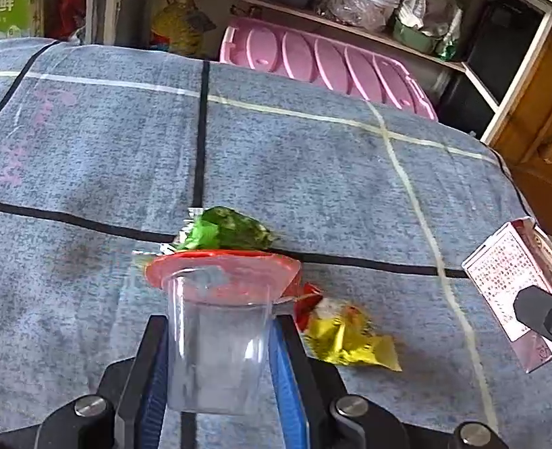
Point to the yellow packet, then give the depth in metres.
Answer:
(347, 335), 0.180 metres

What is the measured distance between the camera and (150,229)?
0.227m

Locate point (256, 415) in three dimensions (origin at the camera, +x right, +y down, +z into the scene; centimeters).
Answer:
(-0.7, 8.5, 17.2)

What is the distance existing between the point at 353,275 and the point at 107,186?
159 millimetres

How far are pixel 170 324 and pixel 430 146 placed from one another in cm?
34.8

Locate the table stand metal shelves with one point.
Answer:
[341, 21]

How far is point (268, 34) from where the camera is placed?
3.328 ft

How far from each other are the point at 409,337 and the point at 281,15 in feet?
3.680

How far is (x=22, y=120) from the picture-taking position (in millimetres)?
258

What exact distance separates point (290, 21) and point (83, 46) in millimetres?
921

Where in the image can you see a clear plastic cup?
[215,355]

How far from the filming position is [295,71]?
2.920 ft

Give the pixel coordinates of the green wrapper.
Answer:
(229, 228)

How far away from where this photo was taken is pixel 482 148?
42.2 cm

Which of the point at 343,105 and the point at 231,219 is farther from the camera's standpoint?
the point at 343,105

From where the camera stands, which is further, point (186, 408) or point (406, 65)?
point (406, 65)

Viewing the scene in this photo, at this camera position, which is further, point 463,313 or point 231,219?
point 463,313

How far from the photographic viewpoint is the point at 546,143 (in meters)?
1.127

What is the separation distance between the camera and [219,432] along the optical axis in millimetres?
162

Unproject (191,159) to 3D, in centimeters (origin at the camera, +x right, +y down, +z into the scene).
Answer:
(-5.7, -4.4, 27.5)

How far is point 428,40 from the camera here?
1.079 meters

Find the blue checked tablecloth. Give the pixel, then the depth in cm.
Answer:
(26, 220), 20.1 cm
